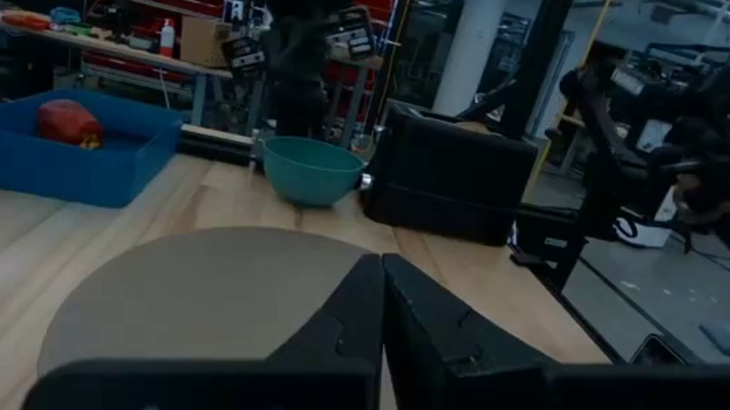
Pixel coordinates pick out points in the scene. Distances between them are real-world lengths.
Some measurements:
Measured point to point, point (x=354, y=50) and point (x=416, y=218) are 26.4 centimetres apart.
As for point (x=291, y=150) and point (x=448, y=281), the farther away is point (x=291, y=150).
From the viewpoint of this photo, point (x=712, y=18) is 453.3 centimetres away.
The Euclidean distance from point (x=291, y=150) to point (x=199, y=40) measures 219.9 centimetres.
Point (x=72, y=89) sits 65.0 centimetres from the camera.
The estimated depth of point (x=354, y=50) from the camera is 51.5 centimetres.
